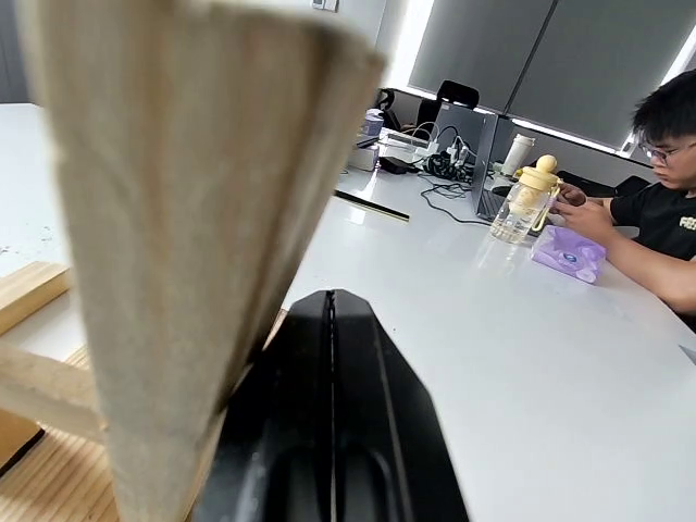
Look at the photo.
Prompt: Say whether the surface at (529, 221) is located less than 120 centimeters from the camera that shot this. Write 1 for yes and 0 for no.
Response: 1

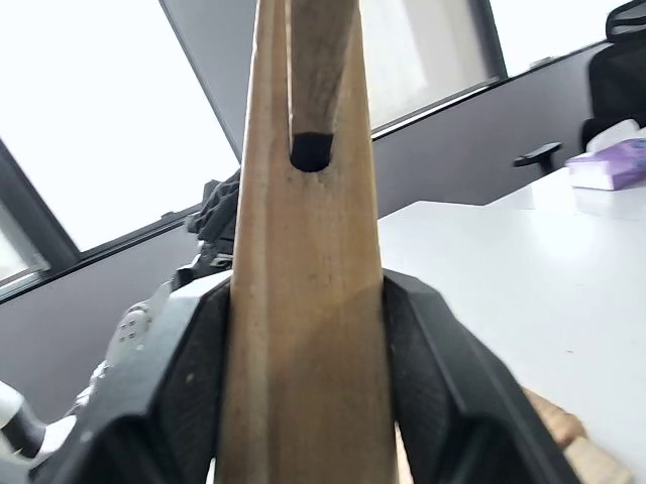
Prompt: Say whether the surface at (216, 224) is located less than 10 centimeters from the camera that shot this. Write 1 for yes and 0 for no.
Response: 0

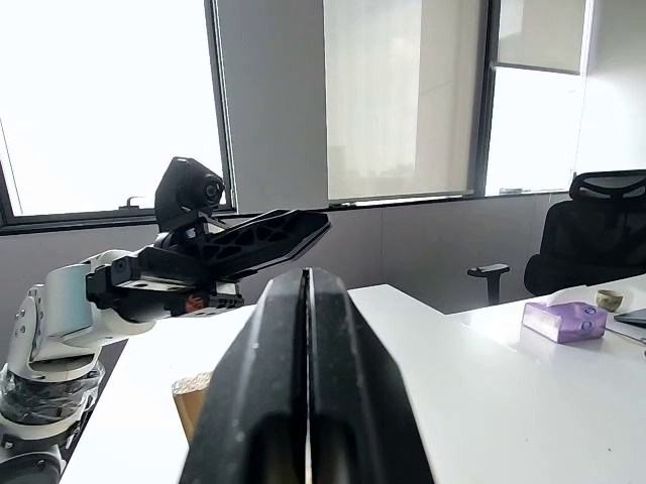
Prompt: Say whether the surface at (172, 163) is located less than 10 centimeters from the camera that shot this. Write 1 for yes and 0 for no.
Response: 0

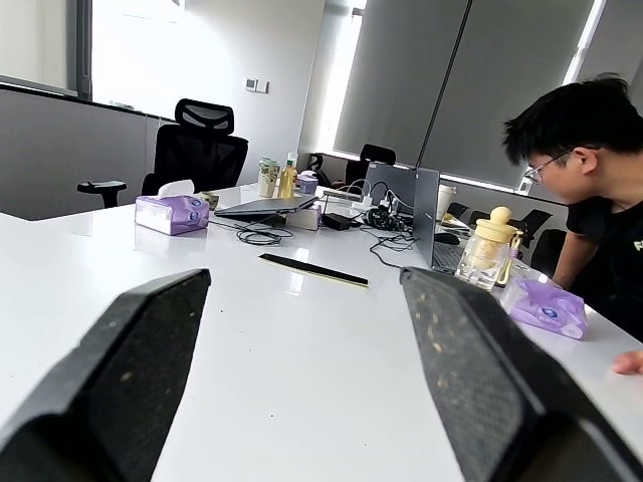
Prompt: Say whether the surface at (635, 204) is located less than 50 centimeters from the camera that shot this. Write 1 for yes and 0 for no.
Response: 0

